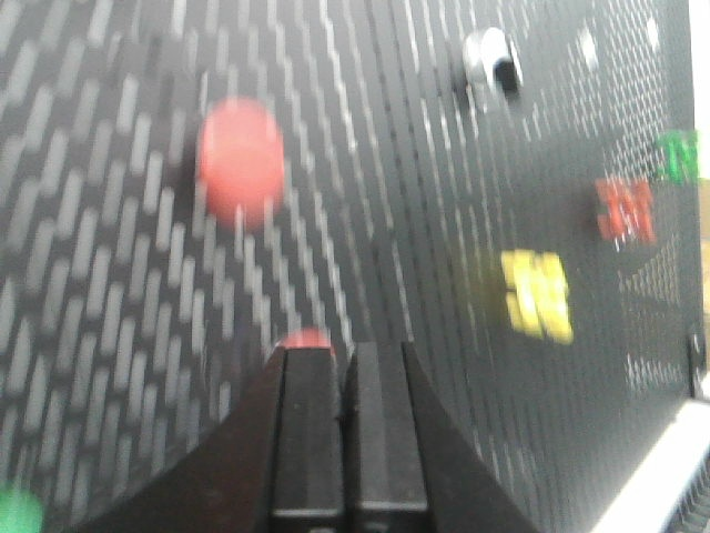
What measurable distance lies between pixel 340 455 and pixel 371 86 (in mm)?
261

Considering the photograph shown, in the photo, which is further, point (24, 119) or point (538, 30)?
point (538, 30)

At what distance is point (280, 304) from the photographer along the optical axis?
27.9 centimetres

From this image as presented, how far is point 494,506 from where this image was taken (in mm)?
67

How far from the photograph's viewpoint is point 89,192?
219mm

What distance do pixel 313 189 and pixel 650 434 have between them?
21.46 inches

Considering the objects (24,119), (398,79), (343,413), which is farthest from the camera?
(398,79)

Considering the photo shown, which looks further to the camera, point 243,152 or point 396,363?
point 243,152

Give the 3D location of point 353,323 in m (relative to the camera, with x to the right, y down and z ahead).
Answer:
(0.006, 0.046, 0.313)

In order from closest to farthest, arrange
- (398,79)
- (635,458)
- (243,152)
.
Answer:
(243,152)
(398,79)
(635,458)

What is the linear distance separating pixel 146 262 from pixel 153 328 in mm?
29

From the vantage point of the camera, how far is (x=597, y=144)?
505 millimetres

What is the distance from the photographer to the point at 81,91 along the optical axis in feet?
0.708

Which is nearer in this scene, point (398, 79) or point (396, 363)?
point (396, 363)

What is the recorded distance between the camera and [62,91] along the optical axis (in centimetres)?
21.2

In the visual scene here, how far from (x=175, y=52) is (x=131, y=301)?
109 millimetres

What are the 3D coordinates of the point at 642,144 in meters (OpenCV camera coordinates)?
(0.315, -0.103, 0.578)

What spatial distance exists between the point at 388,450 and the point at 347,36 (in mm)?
262

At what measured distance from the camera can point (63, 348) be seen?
215 millimetres

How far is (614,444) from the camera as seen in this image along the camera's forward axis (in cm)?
55.1

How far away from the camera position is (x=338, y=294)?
305 mm

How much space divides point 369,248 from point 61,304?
0.165 m

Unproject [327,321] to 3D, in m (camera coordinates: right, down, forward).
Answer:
(-0.008, 0.043, 0.300)
